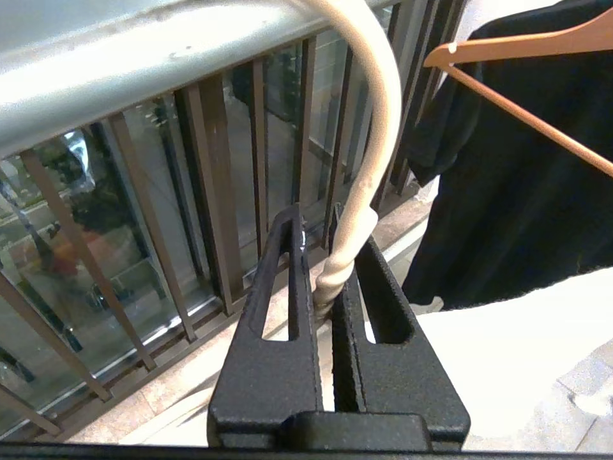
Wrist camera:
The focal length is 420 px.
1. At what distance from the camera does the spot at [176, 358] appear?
110 cm
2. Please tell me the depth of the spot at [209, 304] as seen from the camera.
110 cm
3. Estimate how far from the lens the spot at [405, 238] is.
143 cm
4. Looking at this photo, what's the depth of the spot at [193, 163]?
77 cm
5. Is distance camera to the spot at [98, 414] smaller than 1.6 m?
yes
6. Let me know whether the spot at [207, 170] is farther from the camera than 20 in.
yes
